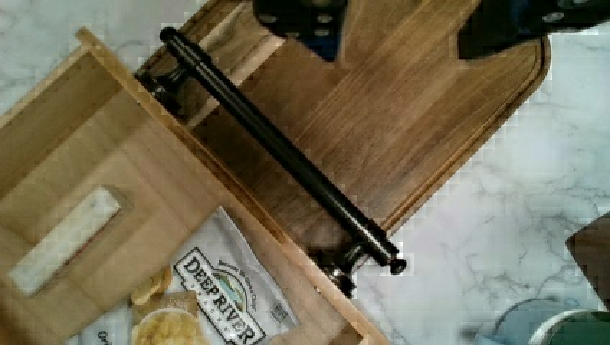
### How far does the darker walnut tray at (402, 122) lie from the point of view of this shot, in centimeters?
46.0 centimeters from the camera.

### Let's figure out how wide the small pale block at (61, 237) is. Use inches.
Close to 1.2 inches.

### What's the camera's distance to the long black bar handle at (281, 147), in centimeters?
It's 38.8 centimeters away.

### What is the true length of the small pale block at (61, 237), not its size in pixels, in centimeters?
11.8 centimeters, roughly.

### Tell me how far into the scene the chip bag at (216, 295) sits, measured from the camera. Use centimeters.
39.5 centimeters from the camera.

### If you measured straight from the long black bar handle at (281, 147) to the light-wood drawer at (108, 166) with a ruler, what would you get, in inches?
It's about 7.3 inches.

